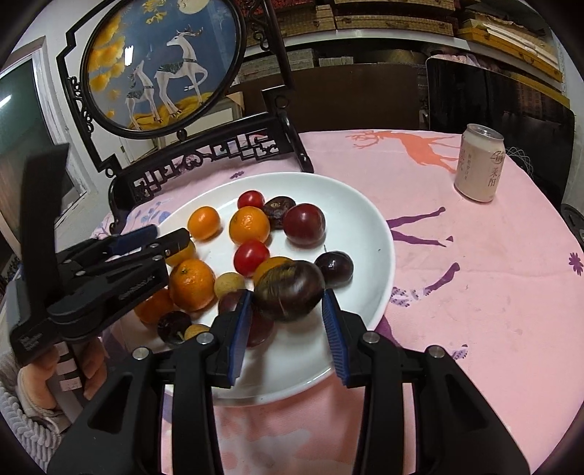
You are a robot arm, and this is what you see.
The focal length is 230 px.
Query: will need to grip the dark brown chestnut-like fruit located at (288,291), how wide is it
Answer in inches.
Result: approximately 1.5 in
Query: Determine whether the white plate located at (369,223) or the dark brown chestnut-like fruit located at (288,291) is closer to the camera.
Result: the dark brown chestnut-like fruit
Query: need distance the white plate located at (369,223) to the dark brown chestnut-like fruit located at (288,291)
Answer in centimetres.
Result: approximately 11.2 cm
